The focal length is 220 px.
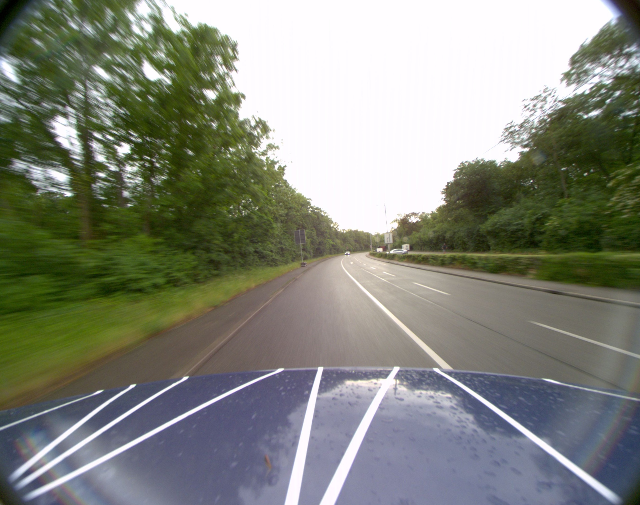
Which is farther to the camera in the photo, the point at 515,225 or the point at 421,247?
the point at 421,247

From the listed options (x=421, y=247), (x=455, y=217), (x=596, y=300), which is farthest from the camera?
(x=421, y=247)

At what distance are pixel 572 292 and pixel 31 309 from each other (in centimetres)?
1439

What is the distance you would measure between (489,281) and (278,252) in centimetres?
2043

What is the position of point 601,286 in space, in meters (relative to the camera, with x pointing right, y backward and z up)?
(8.85, -7.10, -0.98)

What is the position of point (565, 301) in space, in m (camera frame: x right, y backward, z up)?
(7.14, -6.58, -1.37)

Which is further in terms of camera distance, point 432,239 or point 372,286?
point 432,239

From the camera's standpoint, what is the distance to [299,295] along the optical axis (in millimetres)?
8961

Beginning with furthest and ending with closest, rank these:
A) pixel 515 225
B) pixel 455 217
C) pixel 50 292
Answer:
pixel 455 217 → pixel 515 225 → pixel 50 292

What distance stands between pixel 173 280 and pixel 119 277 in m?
1.90

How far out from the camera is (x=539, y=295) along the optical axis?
7534 mm

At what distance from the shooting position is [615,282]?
678cm

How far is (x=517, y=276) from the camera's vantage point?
34.5 ft

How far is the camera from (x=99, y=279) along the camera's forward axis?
7.32 meters

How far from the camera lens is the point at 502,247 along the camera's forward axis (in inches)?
1122

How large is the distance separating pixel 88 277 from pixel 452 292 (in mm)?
12080

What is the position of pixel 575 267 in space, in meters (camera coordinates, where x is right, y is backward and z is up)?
(8.85, -7.82, -0.43)

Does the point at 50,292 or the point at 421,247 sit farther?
the point at 421,247

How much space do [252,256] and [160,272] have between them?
11.1 metres

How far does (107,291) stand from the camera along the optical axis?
6.75 m

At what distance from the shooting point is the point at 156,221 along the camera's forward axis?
11.1 metres

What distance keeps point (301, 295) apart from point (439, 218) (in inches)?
2641

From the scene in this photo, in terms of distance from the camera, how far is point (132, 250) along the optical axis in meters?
8.08
